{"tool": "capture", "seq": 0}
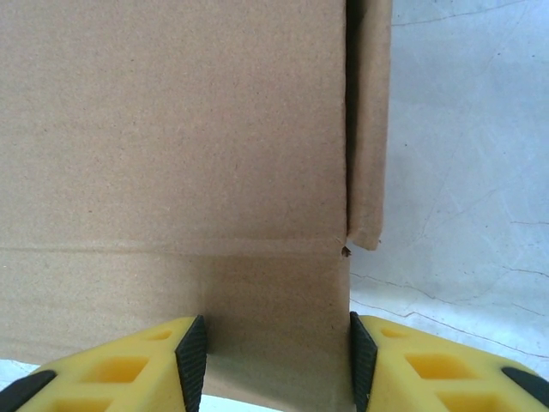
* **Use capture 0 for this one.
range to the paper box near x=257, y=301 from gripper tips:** 1.0 cm.
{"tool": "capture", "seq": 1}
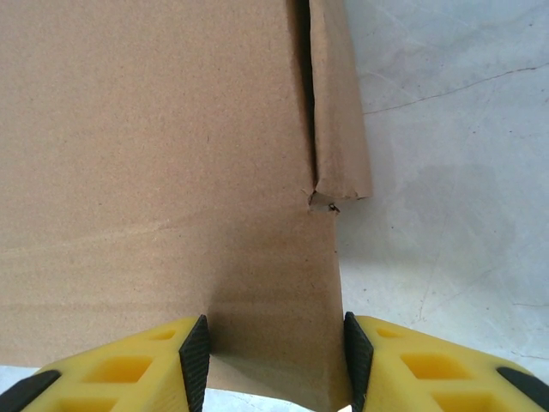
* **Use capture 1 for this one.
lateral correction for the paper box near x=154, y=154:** Left.
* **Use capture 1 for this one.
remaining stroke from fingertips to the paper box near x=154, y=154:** 4.3 cm.
